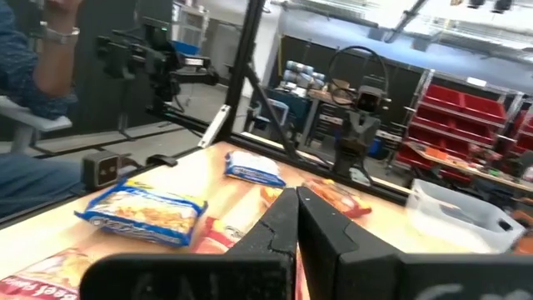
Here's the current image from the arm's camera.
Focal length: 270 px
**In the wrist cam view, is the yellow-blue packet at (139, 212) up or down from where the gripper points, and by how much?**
Down: 12.9 centimeters

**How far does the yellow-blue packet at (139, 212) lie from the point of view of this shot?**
32.6 centimeters

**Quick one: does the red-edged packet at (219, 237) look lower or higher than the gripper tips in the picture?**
Lower

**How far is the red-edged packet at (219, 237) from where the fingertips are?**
25.2 centimeters

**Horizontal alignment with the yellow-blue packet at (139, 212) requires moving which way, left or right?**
Left

